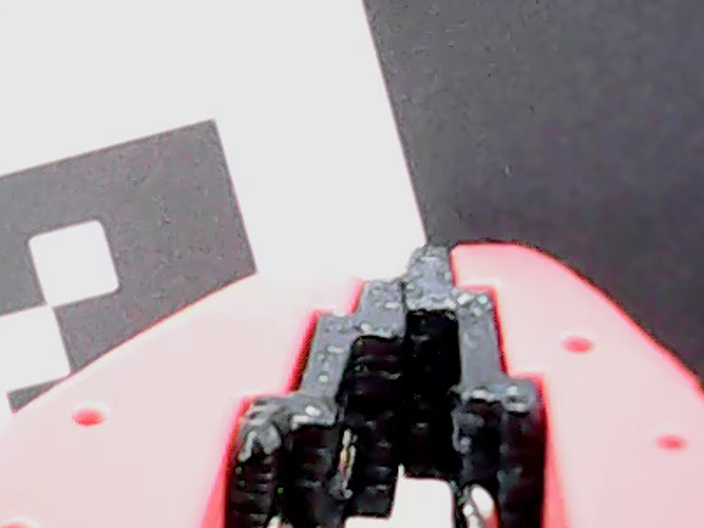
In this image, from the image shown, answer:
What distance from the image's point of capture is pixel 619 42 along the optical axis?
11.6 centimetres

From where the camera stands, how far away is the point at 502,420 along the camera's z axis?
80 mm

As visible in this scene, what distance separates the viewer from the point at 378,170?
4.71 inches

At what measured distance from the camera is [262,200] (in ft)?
0.396

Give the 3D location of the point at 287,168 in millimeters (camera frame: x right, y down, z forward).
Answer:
(-7, -10, 120)

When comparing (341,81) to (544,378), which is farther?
(341,81)

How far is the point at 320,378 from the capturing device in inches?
3.40

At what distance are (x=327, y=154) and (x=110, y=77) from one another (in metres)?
0.024

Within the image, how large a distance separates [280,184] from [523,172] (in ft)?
0.083

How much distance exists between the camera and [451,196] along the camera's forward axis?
0.119m

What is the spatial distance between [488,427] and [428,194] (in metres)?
0.043

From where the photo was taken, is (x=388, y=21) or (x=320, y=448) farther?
(x=388, y=21)

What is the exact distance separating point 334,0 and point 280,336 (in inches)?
1.66

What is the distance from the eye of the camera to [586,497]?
0.070m

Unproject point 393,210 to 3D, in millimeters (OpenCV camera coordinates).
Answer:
(4, -6, 120)

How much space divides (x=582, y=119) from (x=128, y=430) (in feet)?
0.201

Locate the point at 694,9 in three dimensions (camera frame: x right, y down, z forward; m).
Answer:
(0.035, -0.026, 0.115)

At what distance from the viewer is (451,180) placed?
0.119m

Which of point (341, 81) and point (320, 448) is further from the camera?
point (341, 81)

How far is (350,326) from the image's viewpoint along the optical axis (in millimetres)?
93

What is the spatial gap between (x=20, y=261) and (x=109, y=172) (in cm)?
1.4
